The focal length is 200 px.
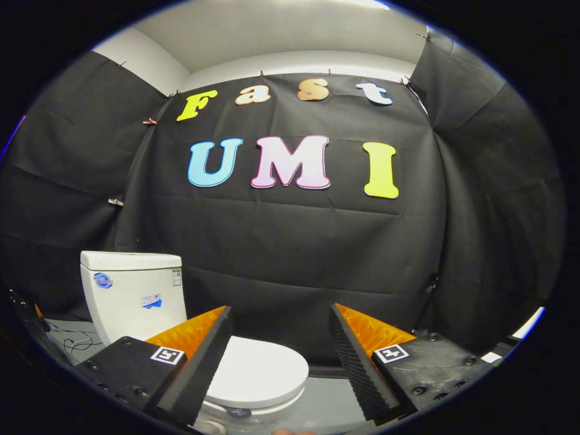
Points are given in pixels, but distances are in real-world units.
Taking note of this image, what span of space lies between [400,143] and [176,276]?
1176 mm

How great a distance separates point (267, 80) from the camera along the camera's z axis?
1.075 m

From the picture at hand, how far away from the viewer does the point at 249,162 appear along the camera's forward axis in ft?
3.066

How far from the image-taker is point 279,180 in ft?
2.888

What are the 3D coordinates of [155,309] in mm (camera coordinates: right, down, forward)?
(-424, 328, 455)

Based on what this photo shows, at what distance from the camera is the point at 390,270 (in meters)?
0.708

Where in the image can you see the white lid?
(260, 371)

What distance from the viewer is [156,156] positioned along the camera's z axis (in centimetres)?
110.4

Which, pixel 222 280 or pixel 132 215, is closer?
pixel 222 280

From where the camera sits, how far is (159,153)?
110.3 cm

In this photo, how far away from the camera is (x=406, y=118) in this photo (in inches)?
32.44

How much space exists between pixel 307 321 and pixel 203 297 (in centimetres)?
50.9

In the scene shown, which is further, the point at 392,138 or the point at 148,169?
the point at 148,169

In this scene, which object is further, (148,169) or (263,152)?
(148,169)

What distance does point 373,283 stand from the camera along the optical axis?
710 mm

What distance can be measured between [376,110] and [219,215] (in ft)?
3.453

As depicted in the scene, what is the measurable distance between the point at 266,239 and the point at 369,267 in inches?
17.66

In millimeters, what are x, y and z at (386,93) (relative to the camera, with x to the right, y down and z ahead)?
(602, -879, 878)
